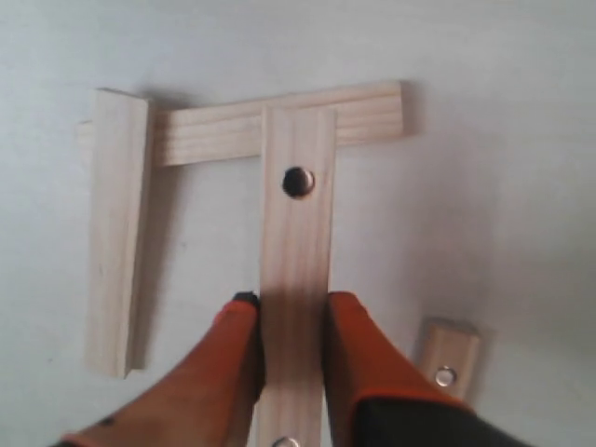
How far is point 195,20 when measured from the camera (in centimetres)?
15.1

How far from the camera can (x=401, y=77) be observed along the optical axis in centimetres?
14.8

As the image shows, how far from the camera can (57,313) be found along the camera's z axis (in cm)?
18.3

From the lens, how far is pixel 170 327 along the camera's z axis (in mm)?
179

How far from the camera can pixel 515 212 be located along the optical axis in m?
0.153

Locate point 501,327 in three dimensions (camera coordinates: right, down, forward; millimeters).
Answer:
(72, 43, 163)

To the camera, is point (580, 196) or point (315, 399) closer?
point (315, 399)

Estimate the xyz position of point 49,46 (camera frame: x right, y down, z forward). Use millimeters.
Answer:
(-84, -54, 158)

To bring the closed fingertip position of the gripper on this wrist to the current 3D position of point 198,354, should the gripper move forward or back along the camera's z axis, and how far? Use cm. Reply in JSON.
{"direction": "back", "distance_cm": 3.8}

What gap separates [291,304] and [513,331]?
10.0 centimetres

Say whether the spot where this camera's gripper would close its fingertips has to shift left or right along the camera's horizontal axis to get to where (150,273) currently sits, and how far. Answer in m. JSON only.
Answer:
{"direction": "left", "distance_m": 0.055}

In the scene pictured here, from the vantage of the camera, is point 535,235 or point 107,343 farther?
point 107,343

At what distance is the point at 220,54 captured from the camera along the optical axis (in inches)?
6.00

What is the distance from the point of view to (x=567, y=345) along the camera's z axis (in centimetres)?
16.2

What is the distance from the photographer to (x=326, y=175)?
10.1 cm

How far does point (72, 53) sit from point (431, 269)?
14.5cm

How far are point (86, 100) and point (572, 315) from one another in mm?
184

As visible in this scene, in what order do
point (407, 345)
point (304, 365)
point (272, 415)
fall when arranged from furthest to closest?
point (407, 345) → point (304, 365) → point (272, 415)

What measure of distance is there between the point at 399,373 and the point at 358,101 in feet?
0.318

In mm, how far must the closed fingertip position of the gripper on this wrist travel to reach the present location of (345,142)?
64

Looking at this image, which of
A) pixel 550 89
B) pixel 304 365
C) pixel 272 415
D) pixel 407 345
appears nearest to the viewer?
pixel 272 415

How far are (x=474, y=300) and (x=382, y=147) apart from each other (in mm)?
63

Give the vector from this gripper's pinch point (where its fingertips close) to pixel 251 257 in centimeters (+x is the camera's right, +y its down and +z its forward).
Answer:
(-1.6, -1.2, 4.8)

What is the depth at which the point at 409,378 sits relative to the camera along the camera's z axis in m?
0.072

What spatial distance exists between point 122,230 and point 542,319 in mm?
149

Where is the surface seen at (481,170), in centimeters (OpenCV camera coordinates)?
(6.1, -1.1, 15.2)

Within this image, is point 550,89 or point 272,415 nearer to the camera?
point 272,415
